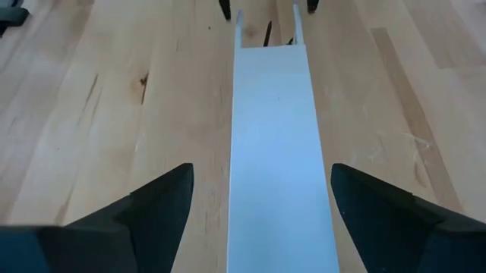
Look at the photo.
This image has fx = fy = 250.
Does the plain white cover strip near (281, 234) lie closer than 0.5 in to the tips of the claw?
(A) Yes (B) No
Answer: (B) No
